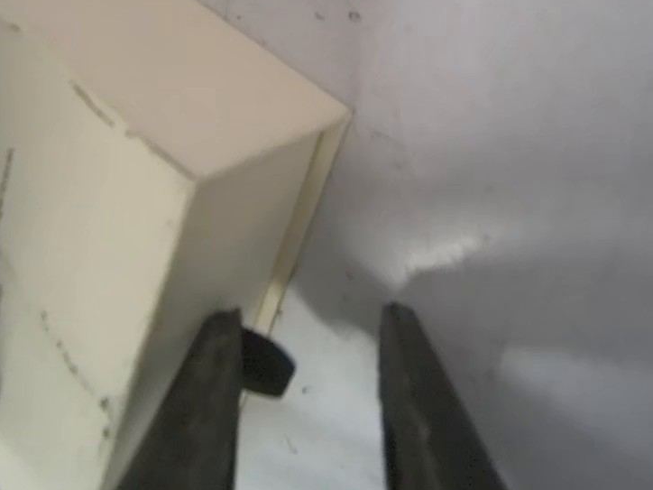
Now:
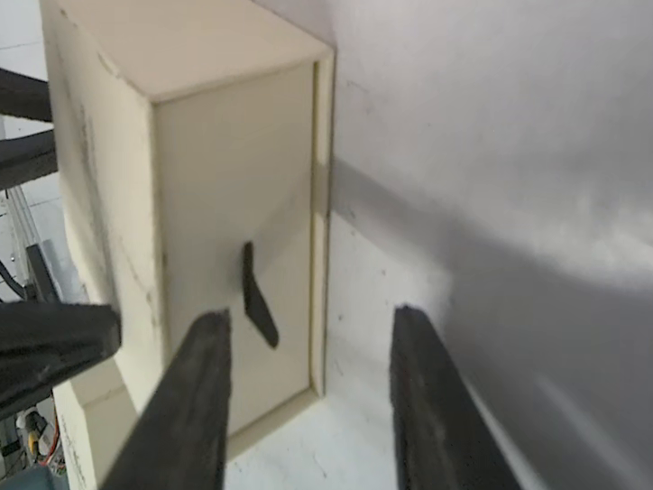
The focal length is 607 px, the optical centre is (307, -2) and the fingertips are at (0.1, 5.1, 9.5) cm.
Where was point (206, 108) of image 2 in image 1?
[237, 181]
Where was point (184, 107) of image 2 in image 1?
[222, 184]
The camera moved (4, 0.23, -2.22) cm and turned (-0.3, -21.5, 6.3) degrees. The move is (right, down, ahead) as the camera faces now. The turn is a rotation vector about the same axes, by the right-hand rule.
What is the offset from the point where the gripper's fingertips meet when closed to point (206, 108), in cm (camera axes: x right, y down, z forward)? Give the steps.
Same point in image 1: (237, 181)
Lens distortion: small
With the camera's turn undone = (237, 181) rotated by (0.3, 21.5, -6.3) degrees = (490, 178)
Disparity in x = 490 − 206 = 284 px
Pixels from centre = 490 − 307 = 183 px
Depth = (focal length × move right − pixels from centre × move ahead) / disparity = (607 × 4 − 183 × (-2.22)) / 284 = (2428 − (-406.26)) / 284 = 2834.26 / 284 = 10.0 cm
Right of the camera = (x − centre x) × depth / focal length = (206 − 307) × 10.0 / 607 = -1.7 cm
Down from the camera = (y − centre y) × depth / focal length = (108 − (-2)) × 10.0 / 607 = 1.8 cm
Offset = (right, down, depth) − fingertips = (-1.7, 1.8, 10.0) − (0.1, 5.1, 9.5) = (-1.8, -3.3, 0.5) cm
Would closing now pinch that exact spot? no
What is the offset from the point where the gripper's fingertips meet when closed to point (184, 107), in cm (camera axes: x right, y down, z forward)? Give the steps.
Same point in image 1: (222, 184)
Lens distortion: small
With the camera's turn undone = (222, 184) rotated by (0.3, 21.5, -6.3) degrees = (474, 181)
Disparity in x = 474 − 184 = 290 px
Pixels from centre = 474 − 307 = 167 px
Depth = (focal length × move right − pixels from centre × move ahead) / disparity = (607 × 4 − 167 × (-2.22)) / 290 = (2428 − (-370.74)) / 290 = 2798.74 / 290 = 9.7 cm
Right of the camera = (x − centre x) × depth / focal length = (184 − 307) × 9.7 / 607 = -2.0 cm
Down from the camera = (y − centre y) × depth / focal length = (107 − (-2)) × 9.7 / 607 = 1.7 cm
Offset = (right, down, depth) − fingertips = (-2.0, 1.7, 9.7) − (0.1, 5.1, 9.5) = (-2.1, -3.4, 0.2) cm
Would closing now pinch that exact spot? no
